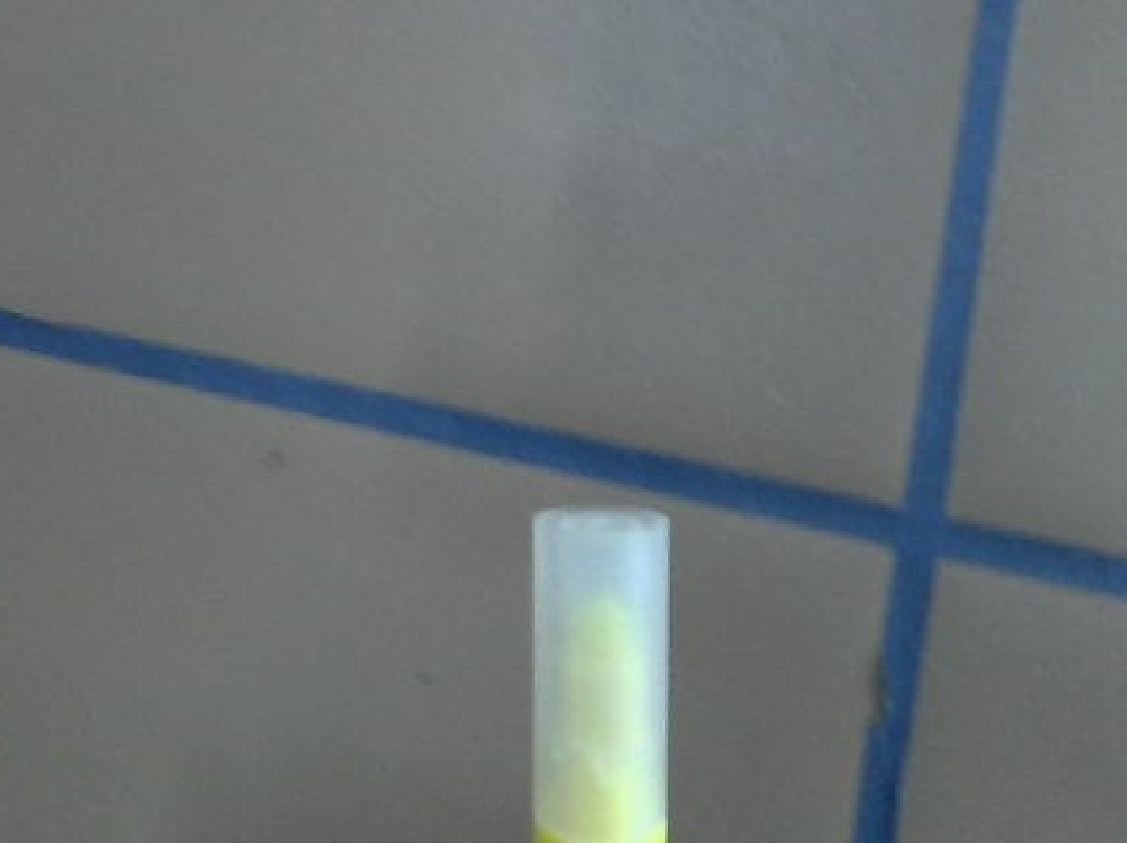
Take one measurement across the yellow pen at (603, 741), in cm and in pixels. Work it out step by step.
Actual size ≈ 1.4 cm
Edges: (536, 741), (666, 741)
Size in the image = 666 - 536 = 130 px
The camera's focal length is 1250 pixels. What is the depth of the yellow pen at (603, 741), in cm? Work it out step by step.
Depth = focal length · actual size / size in the image = 1250 · 1.4 / 130 = 13.5 cm
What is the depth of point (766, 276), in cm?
32.1
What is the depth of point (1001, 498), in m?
0.305
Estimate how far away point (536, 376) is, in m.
0.320
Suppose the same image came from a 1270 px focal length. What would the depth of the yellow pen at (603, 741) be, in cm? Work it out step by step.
Depth = focal length · actual size / size in the image = 1270 · 1.4 / 130 = 13.7 cm
